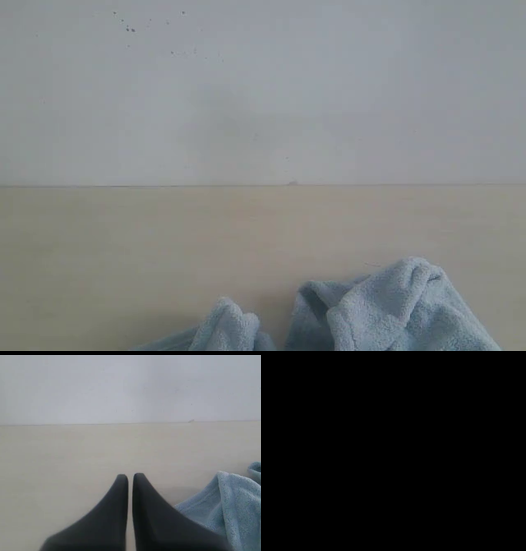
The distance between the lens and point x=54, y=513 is 36.0cm.
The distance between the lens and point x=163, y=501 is 8.4cm.
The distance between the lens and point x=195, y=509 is 37.8cm.
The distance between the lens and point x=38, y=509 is 36.7cm.
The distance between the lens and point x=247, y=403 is 73.3cm.
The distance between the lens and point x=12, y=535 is 32.2cm.
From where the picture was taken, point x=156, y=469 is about 47.9cm away.
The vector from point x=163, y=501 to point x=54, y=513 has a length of 32.3cm.
